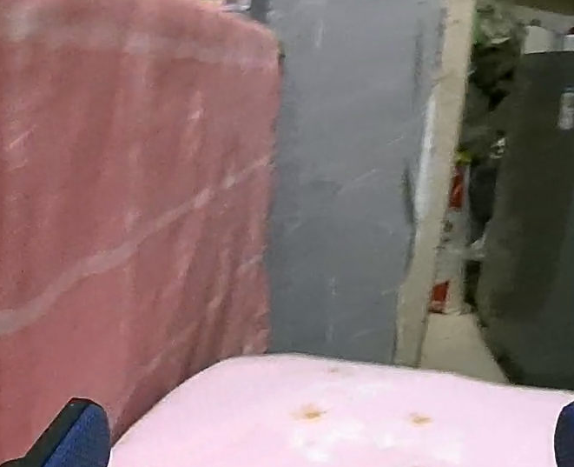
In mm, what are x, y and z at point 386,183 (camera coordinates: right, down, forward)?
(136, -68, 717)

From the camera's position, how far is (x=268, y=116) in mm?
586

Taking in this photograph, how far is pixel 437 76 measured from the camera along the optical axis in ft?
2.209

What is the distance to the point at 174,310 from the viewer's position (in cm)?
38.5

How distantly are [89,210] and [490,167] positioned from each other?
157.8 cm

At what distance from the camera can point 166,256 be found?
0.348 metres

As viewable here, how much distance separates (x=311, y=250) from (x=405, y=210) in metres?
0.144

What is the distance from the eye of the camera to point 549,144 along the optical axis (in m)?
1.156

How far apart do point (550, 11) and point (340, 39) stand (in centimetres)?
153.4

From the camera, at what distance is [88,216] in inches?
9.10

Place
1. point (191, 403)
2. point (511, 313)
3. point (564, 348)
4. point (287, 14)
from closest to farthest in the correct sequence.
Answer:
point (191, 403) < point (287, 14) < point (564, 348) < point (511, 313)

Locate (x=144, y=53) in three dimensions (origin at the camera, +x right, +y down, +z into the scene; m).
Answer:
(-0.074, -0.092, 0.257)

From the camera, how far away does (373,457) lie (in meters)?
0.267

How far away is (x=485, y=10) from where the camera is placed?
1752 mm

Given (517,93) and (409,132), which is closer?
(409,132)

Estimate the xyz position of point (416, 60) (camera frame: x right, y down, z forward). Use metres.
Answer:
(0.169, -0.231, 0.668)

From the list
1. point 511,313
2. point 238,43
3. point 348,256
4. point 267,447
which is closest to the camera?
point 267,447

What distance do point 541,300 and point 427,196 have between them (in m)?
0.605

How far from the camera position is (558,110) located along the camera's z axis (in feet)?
3.618

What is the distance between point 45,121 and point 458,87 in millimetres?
611

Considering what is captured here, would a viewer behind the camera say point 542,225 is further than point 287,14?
Yes

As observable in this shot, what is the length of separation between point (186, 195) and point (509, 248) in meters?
1.215

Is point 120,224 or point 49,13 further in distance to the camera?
point 120,224
